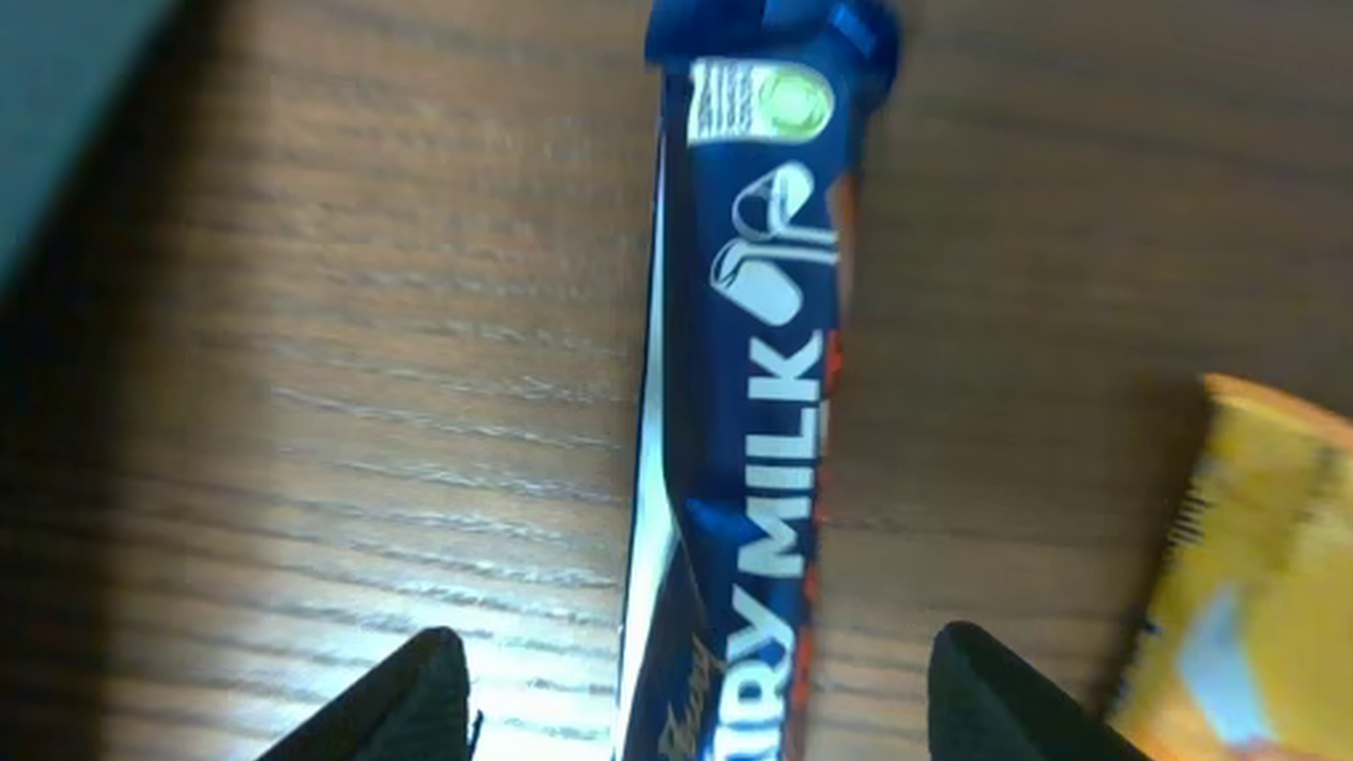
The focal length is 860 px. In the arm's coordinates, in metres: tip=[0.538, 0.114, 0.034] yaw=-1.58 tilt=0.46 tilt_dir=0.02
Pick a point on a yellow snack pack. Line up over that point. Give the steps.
Yellow snack pack: pixel (1346, 621)
Spot straight below the gripper: (688, 640)
Gap right in the image ≈ 0.084 m
Gap up in the image ≈ 0.005 m
Image right, in the arm's axes = (cos(yaw), sin(yaw)) = (cos(-1.58), sin(-1.58)) = (-0.009, -1.000)
Image up, in the arm's axes = (-sin(yaw), cos(yaw)) = (1.000, -0.009)
Move = gap right × image right + gap up × image up = 0.084 × (-0.009, -1.000) + 0.005 × (1.000, -0.009) = (0.004, -0.084) m
New position = tip + move = (0.538, 0.114) + (0.004, -0.084) = (0.542, 0.030) m
Distance to move = √(0.004² + (-0.084)²) = 0.084 m
Lined up already (within 0.02 m)? 0.084 ≥ 0.02, so no
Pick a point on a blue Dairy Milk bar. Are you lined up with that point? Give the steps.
Blue Dairy Milk bar: pixel (749, 436)
Spot straight below the gripper: (688, 640)
Gap right in the image ≈ 0.008 m
Gap up in the image ≈ 0.027 m
Image right, in the arm's axes = (cos(yaw), sin(yaw)) = (cos(-1.58), sin(-1.58)) = (-0.009, -1.000)
Image up, in the arm's axes = (-sin(yaw), cos(yaw)) = (1.000, -0.009)
Move = gap right × image right + gap up × image up = 0.008 × (-0.009, -1.000) + 0.027 × (1.000, -0.009) = (0.027, -0.008) m
New position = tip + move = (0.538, 0.114) + (0.027, -0.008) = (0.565, 0.106) m
Distance to move = √(0.027² + (-0.008)²) = 0.028 m
Lined up (within 0.02 m)? 0.028 ≥ 0.02, so no
